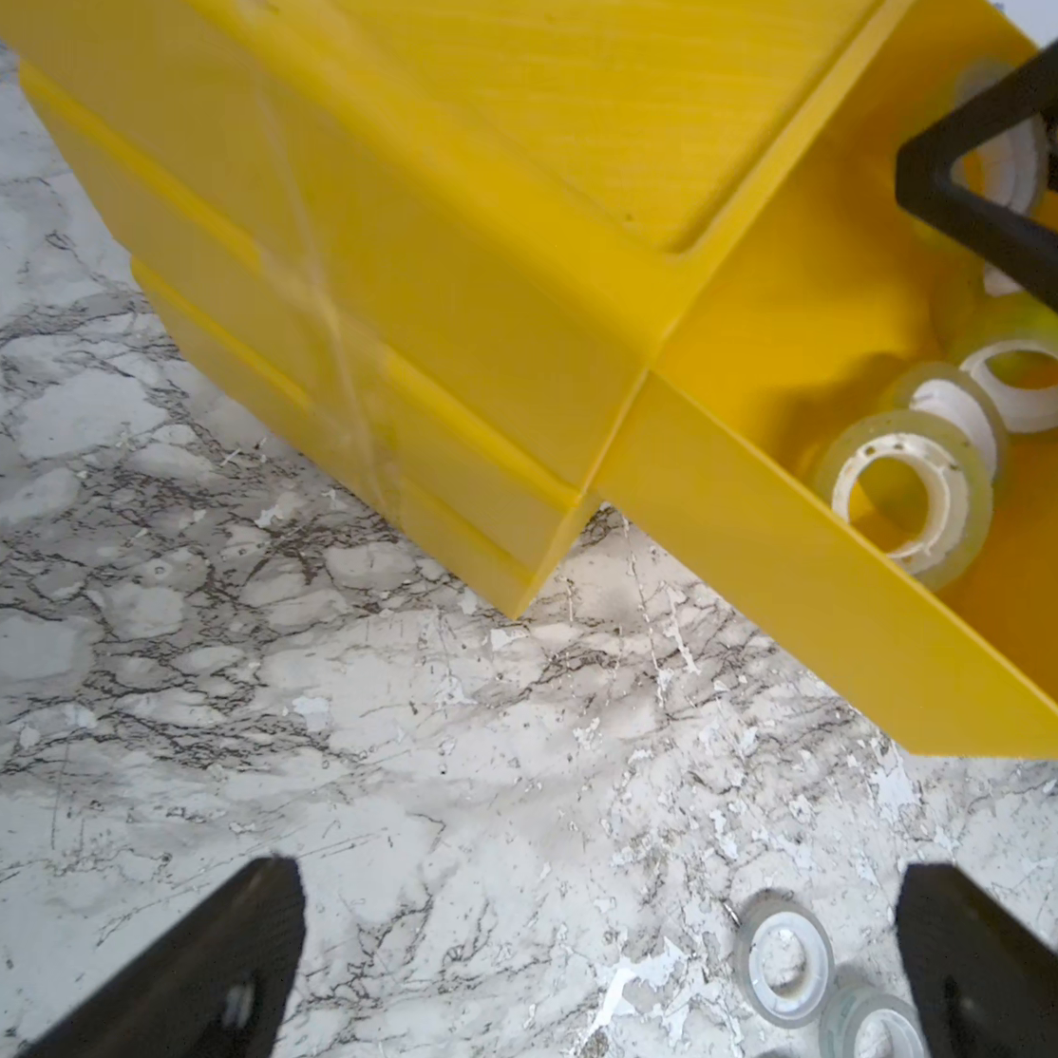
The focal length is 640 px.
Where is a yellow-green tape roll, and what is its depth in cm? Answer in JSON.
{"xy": [935, 389], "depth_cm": 20.2}
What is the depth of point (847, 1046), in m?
0.276
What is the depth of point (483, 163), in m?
0.117
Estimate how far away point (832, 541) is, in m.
0.132
